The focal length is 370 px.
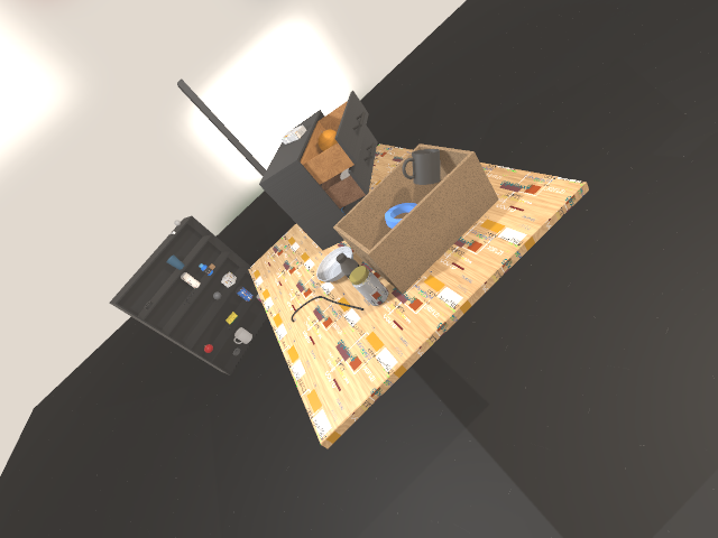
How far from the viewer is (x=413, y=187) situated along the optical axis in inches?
47.86

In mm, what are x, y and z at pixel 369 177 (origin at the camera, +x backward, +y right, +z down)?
(-1331, 38, -325)

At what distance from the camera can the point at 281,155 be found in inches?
54.07

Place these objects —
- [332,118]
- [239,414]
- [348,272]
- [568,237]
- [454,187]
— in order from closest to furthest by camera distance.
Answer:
[454,187]
[348,272]
[332,118]
[568,237]
[239,414]

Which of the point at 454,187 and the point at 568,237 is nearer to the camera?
the point at 454,187

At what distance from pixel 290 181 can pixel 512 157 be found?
5.708 feet

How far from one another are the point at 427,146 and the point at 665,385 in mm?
1066

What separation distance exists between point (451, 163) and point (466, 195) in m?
0.140

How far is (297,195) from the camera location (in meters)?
1.304

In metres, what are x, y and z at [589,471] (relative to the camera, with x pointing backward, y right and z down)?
(-1.164, 0.715, 0.628)

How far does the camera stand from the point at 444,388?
1644 mm

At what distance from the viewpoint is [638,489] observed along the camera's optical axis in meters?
1.072

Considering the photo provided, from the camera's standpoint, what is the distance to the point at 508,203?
3.341ft

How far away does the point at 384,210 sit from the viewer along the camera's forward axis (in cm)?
120.2

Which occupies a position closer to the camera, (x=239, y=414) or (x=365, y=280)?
(x=365, y=280)

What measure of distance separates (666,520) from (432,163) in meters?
1.150

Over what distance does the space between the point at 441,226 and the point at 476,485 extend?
0.955 meters

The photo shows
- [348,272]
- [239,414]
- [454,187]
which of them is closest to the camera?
[454,187]

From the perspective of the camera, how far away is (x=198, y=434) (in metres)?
2.512

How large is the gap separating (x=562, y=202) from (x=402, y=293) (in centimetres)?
45.6

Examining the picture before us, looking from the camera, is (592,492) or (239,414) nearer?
(592,492)

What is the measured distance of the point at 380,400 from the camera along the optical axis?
5.918 feet

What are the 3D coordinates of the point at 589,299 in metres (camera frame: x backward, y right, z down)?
(-1.515, 0.931, 0.125)
